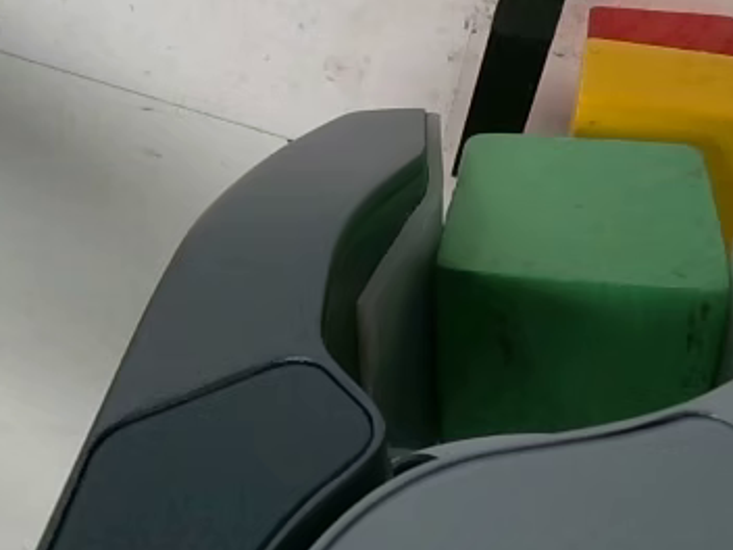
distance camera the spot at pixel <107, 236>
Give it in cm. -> Maybe 30.9 centimetres.
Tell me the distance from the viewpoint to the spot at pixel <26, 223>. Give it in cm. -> Looks like 31.6 centimetres.
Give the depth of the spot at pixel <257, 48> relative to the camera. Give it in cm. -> 25.2 centimetres.
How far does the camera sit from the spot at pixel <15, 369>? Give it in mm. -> Maybe 363 millimetres.
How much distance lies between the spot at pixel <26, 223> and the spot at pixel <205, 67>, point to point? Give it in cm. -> They're about 10.6 centimetres apart.
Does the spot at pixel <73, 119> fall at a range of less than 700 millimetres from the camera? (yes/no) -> Yes
